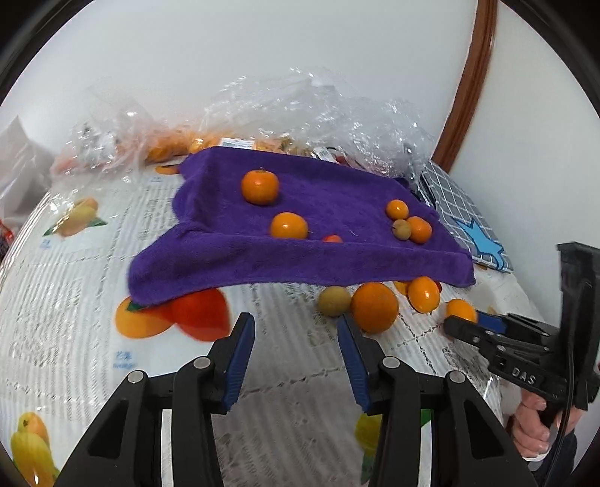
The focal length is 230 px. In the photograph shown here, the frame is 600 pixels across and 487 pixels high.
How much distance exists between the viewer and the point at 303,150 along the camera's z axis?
36.8 cm

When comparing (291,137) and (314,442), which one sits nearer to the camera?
(314,442)

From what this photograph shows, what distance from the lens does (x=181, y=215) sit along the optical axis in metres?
0.19

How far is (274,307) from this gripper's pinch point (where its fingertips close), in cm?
4.0

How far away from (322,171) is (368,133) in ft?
0.55

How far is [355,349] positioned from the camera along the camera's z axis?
87 mm

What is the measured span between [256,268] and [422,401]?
0.14 meters

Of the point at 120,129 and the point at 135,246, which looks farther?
the point at 120,129

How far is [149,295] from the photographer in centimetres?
13.3

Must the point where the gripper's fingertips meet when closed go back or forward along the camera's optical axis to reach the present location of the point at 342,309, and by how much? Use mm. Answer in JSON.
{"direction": "forward", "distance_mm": 33}

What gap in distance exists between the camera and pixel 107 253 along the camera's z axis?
0.498 ft

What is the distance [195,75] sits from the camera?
0.30 metres

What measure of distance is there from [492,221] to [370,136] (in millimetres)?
464

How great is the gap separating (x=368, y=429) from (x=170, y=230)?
0.604ft

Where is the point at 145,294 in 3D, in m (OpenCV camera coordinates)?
(-0.103, 0.024, 0.132)

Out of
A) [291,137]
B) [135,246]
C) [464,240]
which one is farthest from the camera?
[291,137]

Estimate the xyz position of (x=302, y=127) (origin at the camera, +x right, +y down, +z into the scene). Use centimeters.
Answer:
(1.3, -25.0, 38.5)

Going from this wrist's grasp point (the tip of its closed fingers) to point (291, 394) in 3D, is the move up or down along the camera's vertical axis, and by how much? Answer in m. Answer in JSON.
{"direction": "down", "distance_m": 0.045}

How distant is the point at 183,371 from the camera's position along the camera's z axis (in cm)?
6.5

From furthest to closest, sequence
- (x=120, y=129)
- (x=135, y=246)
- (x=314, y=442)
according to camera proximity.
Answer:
(x=120, y=129)
(x=135, y=246)
(x=314, y=442)

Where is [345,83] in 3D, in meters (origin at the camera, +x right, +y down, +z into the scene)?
(0.111, -0.400, 0.400)

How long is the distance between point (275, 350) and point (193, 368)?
0.08m

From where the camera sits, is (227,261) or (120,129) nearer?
(227,261)

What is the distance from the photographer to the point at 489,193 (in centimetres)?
48.8

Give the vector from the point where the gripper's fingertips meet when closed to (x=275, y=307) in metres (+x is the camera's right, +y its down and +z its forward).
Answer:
(-0.015, 0.001, 0.037)

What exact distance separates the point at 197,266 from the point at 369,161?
395 millimetres

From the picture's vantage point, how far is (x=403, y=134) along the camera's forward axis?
365 millimetres
